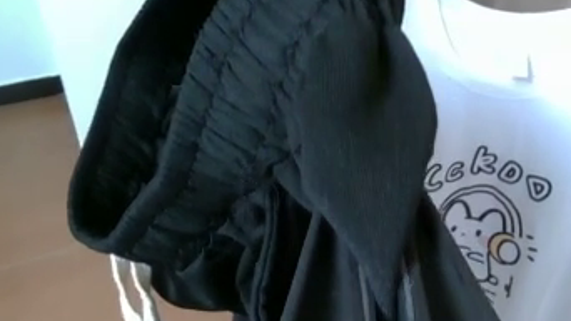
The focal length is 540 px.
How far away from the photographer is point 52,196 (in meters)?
1.965

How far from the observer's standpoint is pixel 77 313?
1.528m

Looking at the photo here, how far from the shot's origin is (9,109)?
2475 mm

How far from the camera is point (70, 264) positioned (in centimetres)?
168.5

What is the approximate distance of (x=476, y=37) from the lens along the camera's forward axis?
60.3cm

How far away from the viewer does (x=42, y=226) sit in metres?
1.842

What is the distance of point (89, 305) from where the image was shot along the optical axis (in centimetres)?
154.8

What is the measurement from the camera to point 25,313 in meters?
1.533

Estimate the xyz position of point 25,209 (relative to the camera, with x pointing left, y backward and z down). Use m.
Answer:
(0.887, -1.912, 0.174)

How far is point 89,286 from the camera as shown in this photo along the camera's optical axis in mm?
1602
